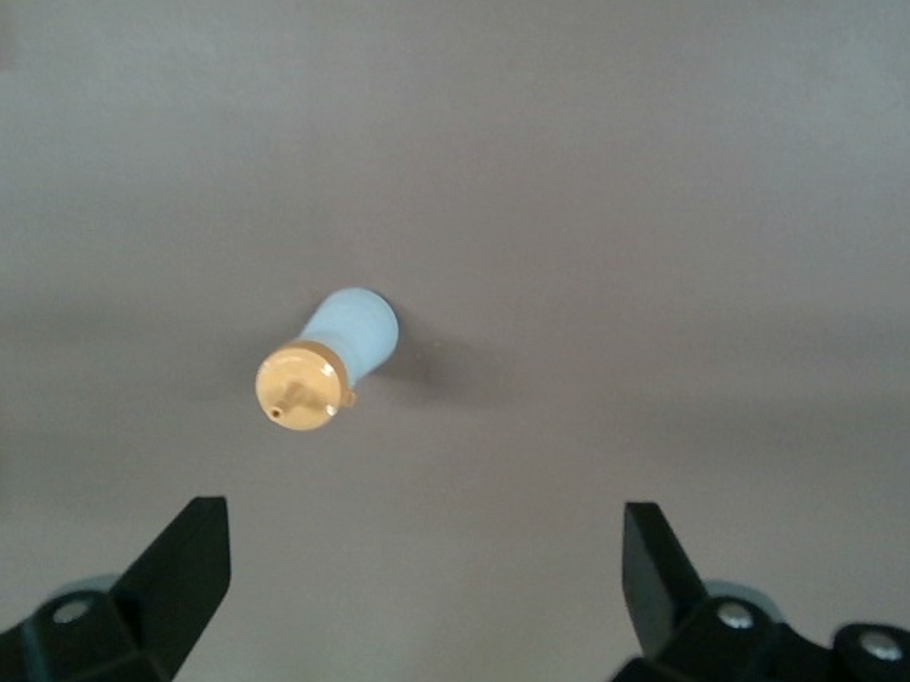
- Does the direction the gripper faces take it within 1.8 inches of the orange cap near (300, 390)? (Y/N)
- N
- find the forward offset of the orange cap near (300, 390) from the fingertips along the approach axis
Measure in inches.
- 9.5 inches
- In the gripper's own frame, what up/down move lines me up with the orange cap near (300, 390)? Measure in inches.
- 1.6 inches down
